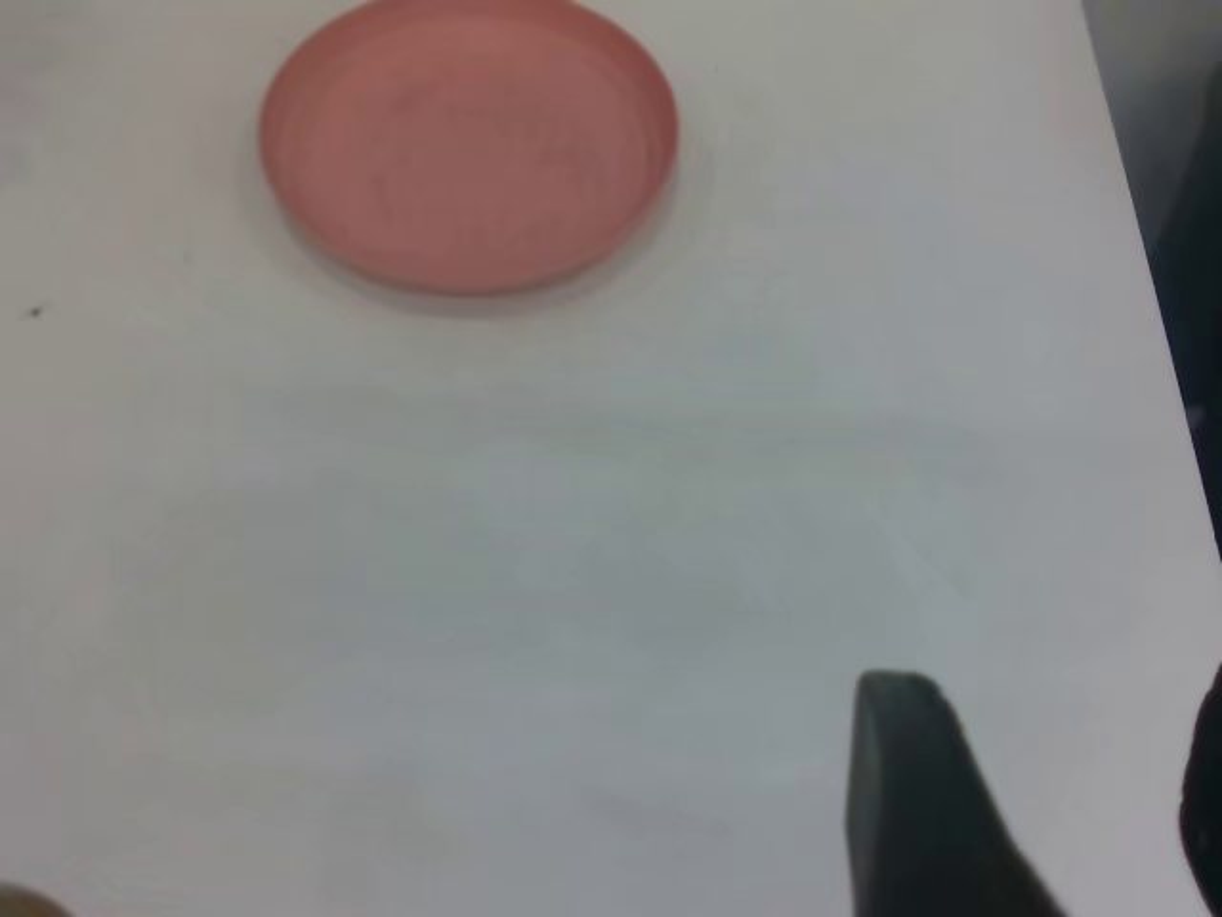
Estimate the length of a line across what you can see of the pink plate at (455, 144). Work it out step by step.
True size: about 20.2 cm
Edges: (262, 146), (676, 146)
Size in the image = 676 - 262 = 414 px
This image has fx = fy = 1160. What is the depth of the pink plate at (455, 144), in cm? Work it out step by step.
Distance = focal length * true size / size in the image = 1160 * 20.2 / 414 = 56.6 cm
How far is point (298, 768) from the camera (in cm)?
43.1
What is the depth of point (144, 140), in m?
0.585
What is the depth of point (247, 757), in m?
0.433
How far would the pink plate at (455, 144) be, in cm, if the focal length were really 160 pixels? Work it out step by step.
Distance = focal length * true size / size in the image = 160 * 20.2 / 414 = 7.8 cm
